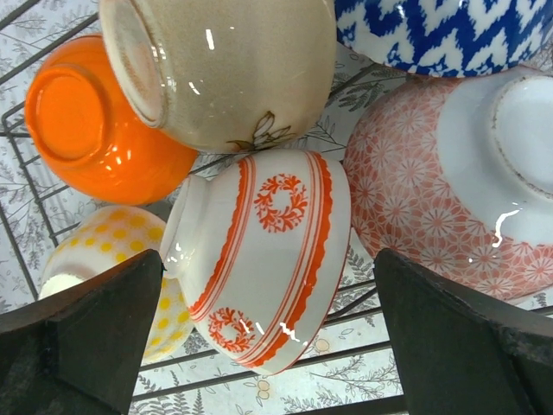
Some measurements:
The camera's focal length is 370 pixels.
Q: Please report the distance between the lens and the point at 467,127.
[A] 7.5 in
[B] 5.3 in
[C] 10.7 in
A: B
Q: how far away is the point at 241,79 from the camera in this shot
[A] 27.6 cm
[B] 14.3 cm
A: B
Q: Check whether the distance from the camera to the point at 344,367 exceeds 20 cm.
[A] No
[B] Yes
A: B
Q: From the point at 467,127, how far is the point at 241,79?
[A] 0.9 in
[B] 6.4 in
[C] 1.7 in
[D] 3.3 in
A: D
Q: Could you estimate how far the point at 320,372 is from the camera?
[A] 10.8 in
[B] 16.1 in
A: A
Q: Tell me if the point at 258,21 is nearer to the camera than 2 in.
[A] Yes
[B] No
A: B
